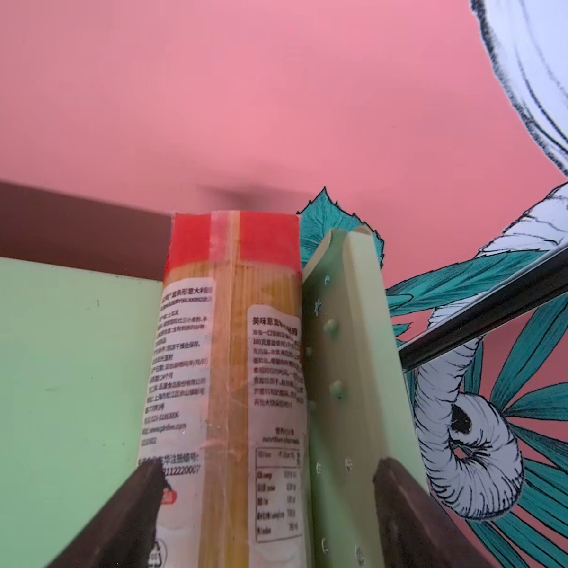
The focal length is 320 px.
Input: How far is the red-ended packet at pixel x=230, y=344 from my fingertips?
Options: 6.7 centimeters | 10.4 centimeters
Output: 6.7 centimeters
